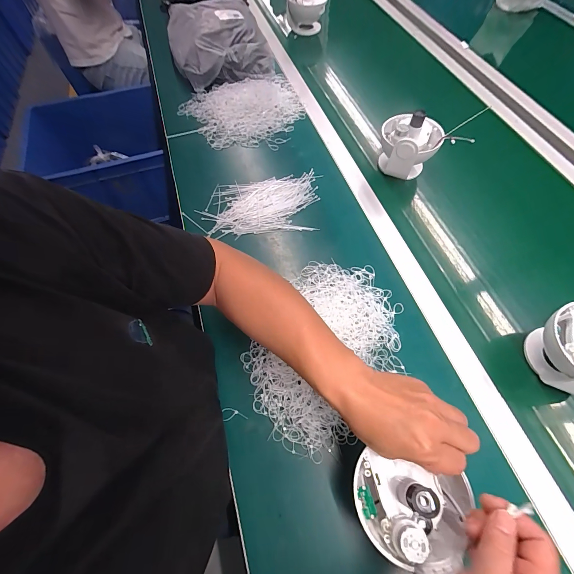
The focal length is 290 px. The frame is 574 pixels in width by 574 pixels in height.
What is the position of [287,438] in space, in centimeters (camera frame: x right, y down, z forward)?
(0.1, 20.2, 38.1)

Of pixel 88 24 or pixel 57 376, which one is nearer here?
pixel 57 376

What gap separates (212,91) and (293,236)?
474mm

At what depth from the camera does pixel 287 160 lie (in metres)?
0.618

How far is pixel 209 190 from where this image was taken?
0.583 meters

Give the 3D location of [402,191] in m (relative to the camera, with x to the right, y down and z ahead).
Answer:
(0.267, -0.219, 0.653)

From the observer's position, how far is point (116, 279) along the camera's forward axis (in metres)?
0.242

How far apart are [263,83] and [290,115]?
13.8cm

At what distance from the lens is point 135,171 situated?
935 millimetres

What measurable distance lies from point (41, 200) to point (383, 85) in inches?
51.39

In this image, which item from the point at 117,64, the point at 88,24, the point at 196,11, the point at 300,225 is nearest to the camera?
the point at 300,225

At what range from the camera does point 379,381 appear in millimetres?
295

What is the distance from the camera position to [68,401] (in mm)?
191

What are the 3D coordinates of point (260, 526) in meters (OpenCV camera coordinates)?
(-0.031, 0.289, 0.345)

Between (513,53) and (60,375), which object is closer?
(60,375)

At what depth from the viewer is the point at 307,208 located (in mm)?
566

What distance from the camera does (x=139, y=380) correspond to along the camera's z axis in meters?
0.252

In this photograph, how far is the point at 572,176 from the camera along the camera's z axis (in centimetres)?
63.3

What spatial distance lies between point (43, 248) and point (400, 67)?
1.279m

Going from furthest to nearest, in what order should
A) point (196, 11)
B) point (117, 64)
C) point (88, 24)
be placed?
point (117, 64) → point (88, 24) → point (196, 11)

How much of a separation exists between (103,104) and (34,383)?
4.080 feet

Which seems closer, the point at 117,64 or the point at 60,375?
the point at 60,375

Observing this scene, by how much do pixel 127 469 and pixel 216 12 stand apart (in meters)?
0.964
